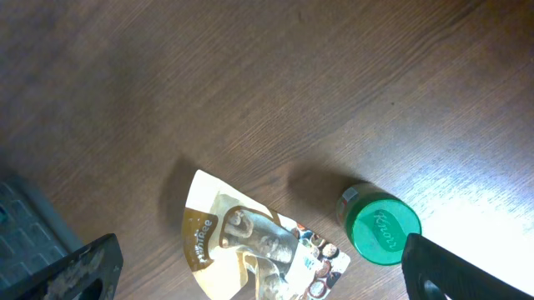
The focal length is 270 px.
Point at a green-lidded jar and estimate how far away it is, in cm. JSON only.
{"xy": [377, 219], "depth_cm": 25.5}
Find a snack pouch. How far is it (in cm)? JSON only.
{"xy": [239, 237], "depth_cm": 31.2}
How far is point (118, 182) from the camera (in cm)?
36.1
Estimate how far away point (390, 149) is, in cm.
33.0
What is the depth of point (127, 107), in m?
0.353
